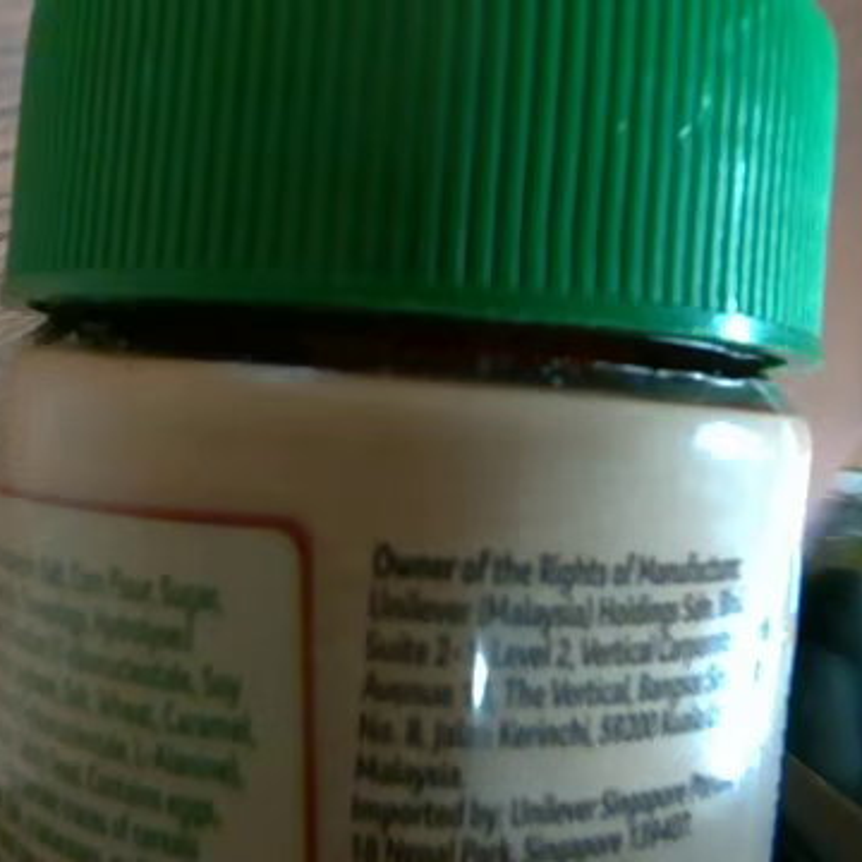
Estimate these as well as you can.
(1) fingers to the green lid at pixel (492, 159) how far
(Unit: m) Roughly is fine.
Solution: 0.07
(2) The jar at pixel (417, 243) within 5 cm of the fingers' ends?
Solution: no
